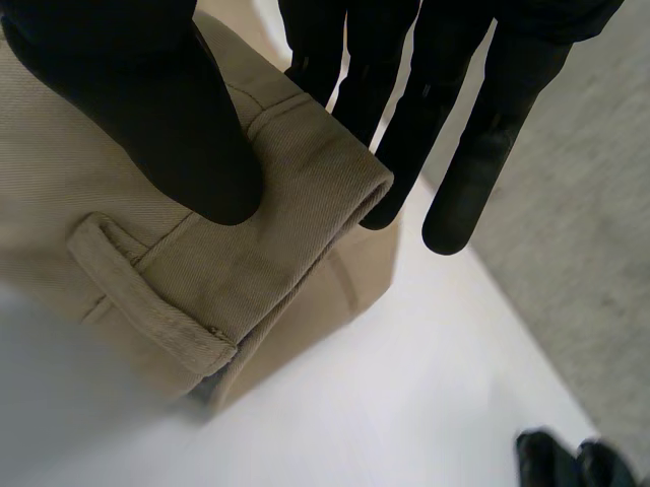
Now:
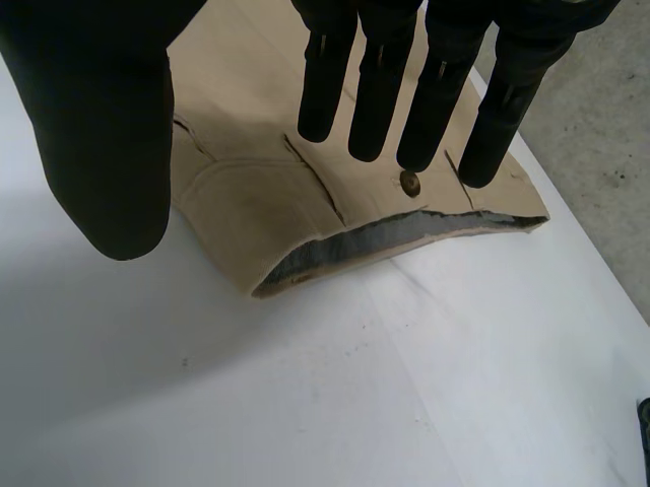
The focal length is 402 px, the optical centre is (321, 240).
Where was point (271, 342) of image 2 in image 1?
out of view
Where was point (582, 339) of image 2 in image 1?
[456, 376]
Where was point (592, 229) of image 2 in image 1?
[475, 243]
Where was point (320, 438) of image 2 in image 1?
out of view
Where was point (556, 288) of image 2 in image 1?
[429, 322]
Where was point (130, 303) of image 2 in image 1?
out of view
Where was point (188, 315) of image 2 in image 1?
out of view
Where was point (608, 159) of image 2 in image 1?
hidden
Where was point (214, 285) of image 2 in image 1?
out of view
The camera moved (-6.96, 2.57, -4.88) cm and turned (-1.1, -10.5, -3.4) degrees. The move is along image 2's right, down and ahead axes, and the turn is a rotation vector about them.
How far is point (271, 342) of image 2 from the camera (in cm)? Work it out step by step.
In image 1: out of view, so can't triangulate
Estimated depth ~ 16.1 cm
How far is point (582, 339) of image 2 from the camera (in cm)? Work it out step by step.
In image 1: (456, 376)
Lens distortion: small
With the camera's turn undone = (456, 376) rotated by (1.1, 10.5, 3.4) degrees = (534, 389)
Shift in y = 389 - 339 = 50 px
Pixels from centre = 389 - 240 = 149 px
Depth = (focal length * move down - pixels from centre * move ahead) / shift = (402 * 2.57 - 149 * (-4.88)) / 50 = (1033.14 - (-727.12)) / 50 = 1760.26 / 50 = 35.2 cm
